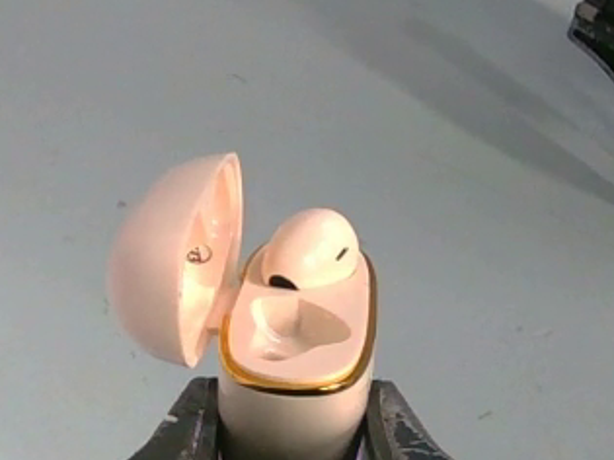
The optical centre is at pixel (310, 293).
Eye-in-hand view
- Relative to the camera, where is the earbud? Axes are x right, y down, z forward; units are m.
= [0.000, -0.006, 0.139]
